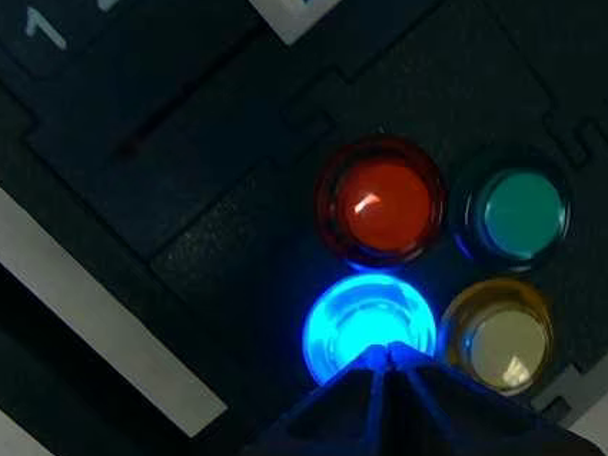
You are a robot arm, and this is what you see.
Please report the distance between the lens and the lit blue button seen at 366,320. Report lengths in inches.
5.5 inches.
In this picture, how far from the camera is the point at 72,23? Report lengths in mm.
135 millimetres.
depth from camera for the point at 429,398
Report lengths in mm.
101 millimetres.
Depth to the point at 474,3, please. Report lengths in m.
0.144 metres.
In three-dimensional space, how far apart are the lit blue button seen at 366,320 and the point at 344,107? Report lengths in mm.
49 millimetres.
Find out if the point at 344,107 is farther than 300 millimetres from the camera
No.
